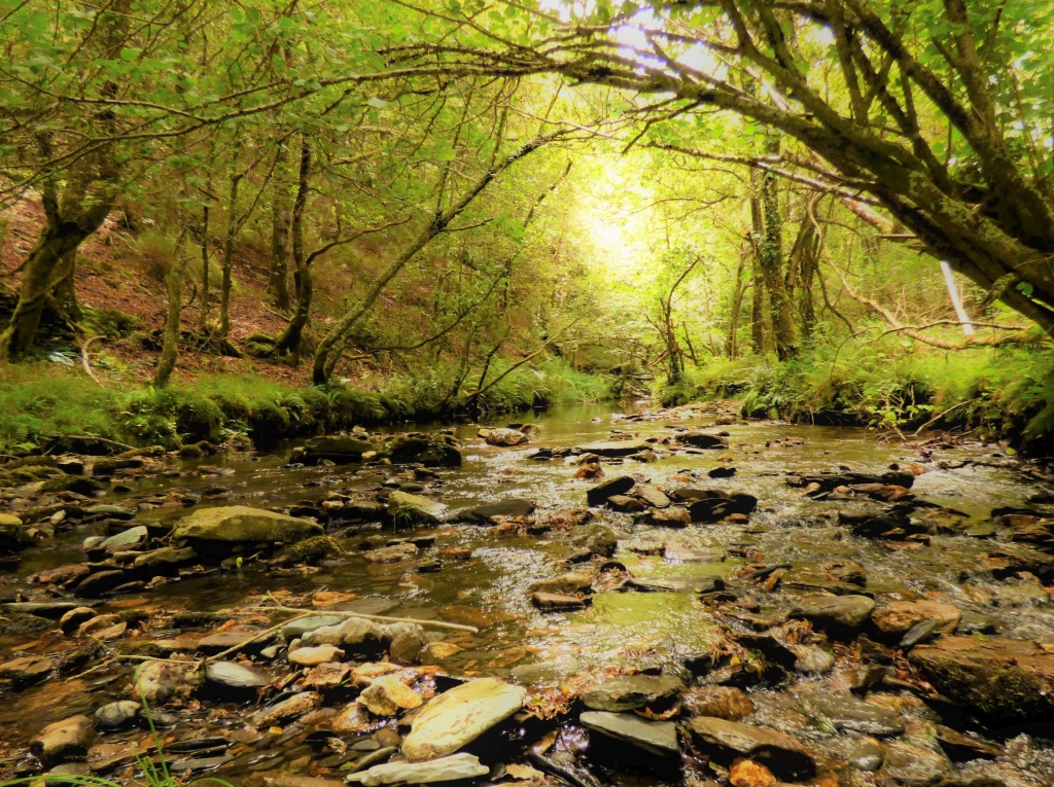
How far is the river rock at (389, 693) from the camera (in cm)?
207.0
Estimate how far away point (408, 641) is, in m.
2.50
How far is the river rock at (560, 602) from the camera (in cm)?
302.2
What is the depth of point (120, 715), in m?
1.98
